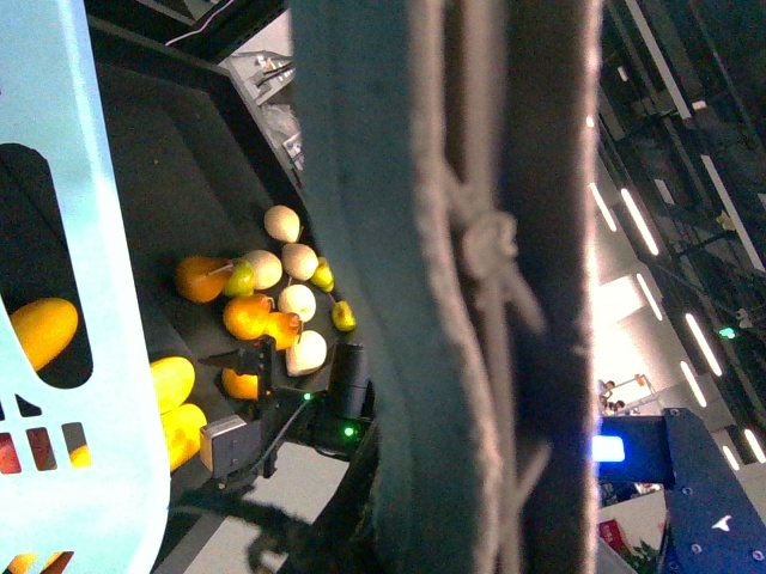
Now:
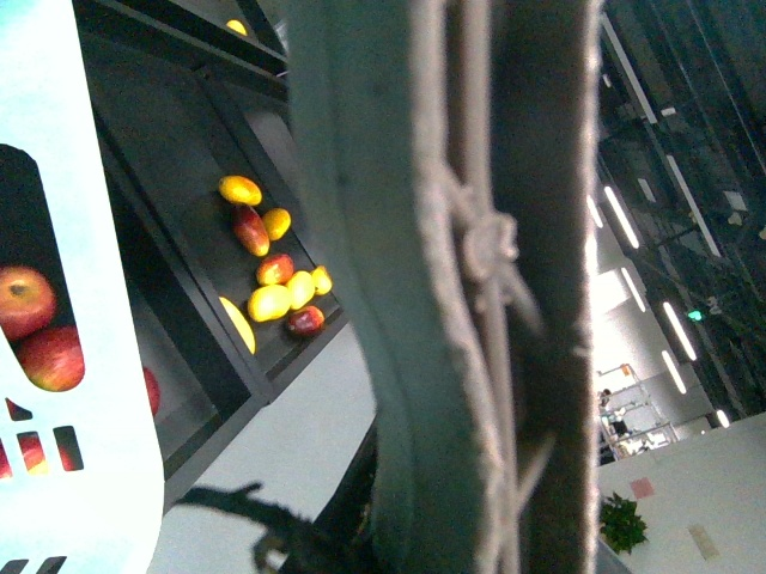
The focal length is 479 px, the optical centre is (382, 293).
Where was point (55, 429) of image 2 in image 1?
[63, 426]
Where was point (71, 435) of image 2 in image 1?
[79, 432]
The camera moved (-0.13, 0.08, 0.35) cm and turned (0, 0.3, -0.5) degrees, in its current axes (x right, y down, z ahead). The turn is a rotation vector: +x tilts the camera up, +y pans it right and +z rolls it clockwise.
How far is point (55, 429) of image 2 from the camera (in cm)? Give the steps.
In image 1: (63, 426)
Lens distortion: small
With the camera's turn undone = (63, 426) rotated by (0, -0.3, 0.5) degrees = (58, 424)
Disparity in y = 424 - 429 = -5 px, too small to triangulate
Depth ≈ 21.4 cm
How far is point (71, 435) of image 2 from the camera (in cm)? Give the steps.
In image 1: (79, 432)
Lens distortion: small
With the camera's turn undone = (79, 432) rotated by (0, -0.3, 0.5) degrees = (74, 430)
Disparity in y = 430 - 435 = -5 px, too small to triangulate
Depth ≈ 21.8 cm
